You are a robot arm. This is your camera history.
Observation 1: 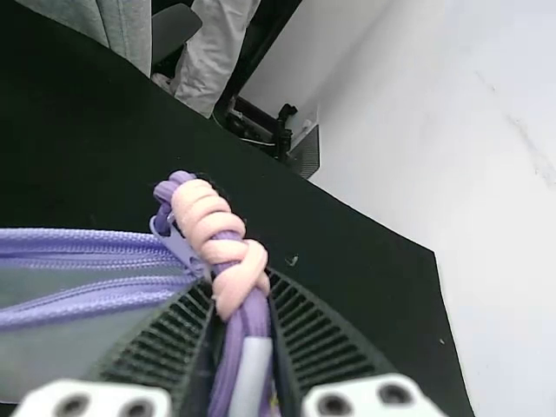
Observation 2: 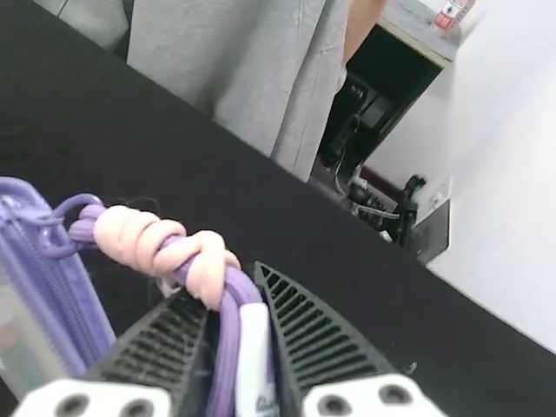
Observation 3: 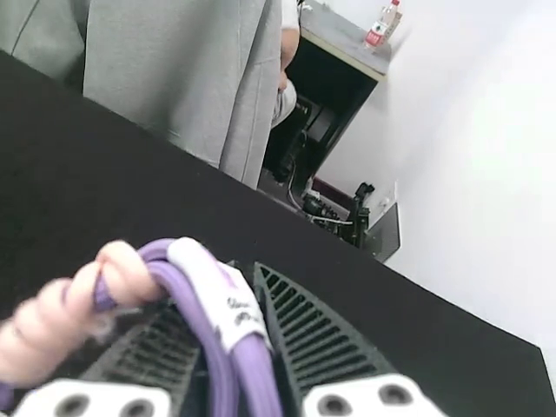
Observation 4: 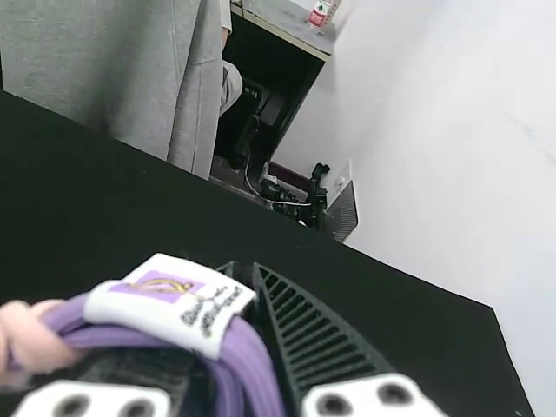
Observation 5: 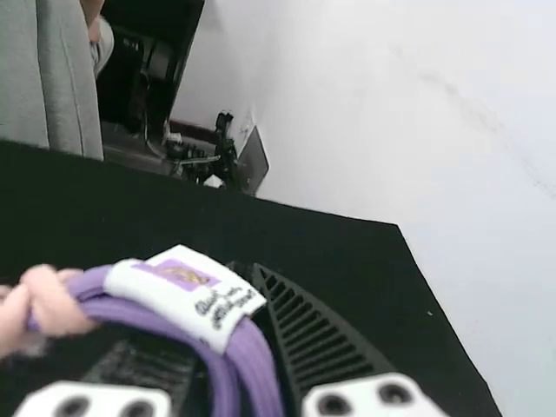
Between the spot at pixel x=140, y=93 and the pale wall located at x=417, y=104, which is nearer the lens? That would be the pale wall located at x=417, y=104.
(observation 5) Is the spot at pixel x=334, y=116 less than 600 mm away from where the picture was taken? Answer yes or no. No
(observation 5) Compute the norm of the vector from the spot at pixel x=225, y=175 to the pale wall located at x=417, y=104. Estimated: 957 mm.
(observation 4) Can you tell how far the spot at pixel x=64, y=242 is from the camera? I'd say 405 mm.
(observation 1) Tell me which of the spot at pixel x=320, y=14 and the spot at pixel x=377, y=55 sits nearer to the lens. The spot at pixel x=377, y=55 is closest.
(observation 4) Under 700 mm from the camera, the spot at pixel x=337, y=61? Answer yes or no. No
